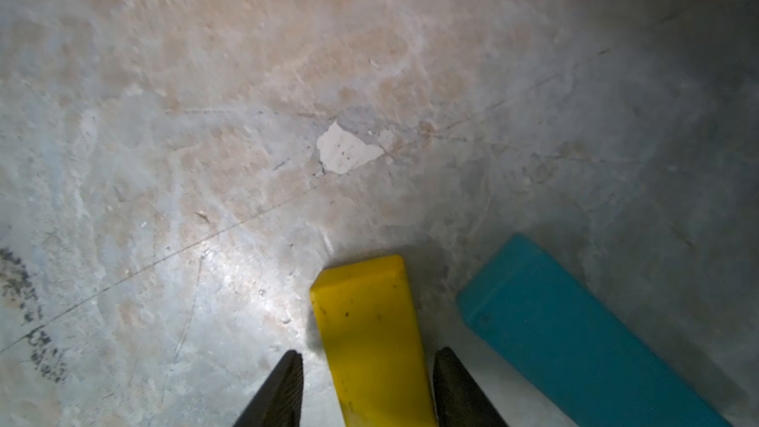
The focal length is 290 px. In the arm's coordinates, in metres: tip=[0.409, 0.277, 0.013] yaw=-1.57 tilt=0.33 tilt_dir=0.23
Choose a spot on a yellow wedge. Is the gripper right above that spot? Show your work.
Yellow wedge: pixel (370, 323)
Spot straight below the gripper: (360, 365)
Offset right in the picture ~ 0.004 m
Offset up in the picture ~ 0.019 m
Picture right, in the arm's axes = (cos(yaw), sin(yaw)) = (cos(-1.57), sin(-1.57)) = (0.001, -1.000)
Picture up, in the arm's axes = (-sin(yaw), cos(yaw)) = (1.000, 0.001)
Move = offset right * picture right + offset up * picture up = 0.004 * (0.001, -1.000) + 0.019 * (1.000, 0.001) = (0.019, -0.004) m
Goal = tip + move = (0.409, 0.277) + (0.019, -0.004) = (0.428, 0.273) m
Length of the move = sqrt(0.019**2 + (-0.004)**2) = 0.019 m
Lined up (within 0.02 m)? 0.019 < 0.02, so yes
